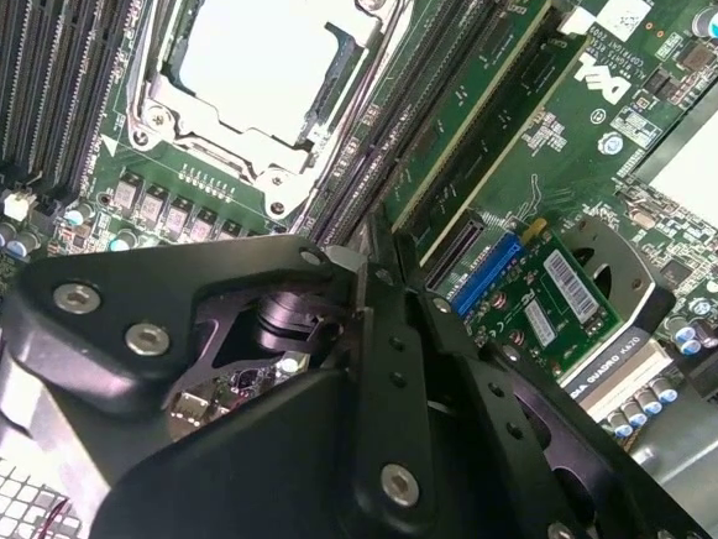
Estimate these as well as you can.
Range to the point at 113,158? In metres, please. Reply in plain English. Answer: The distance between the camera and the point at 113,158 comes out to 0.182 meters.
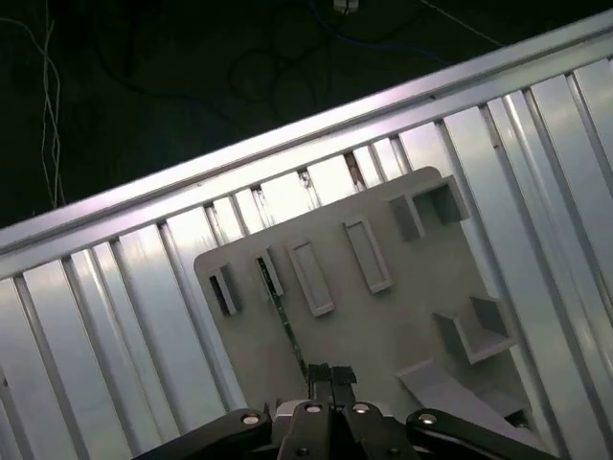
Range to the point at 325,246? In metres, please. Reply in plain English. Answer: The distance between the camera and the point at 325,246 comes out to 0.295 meters.
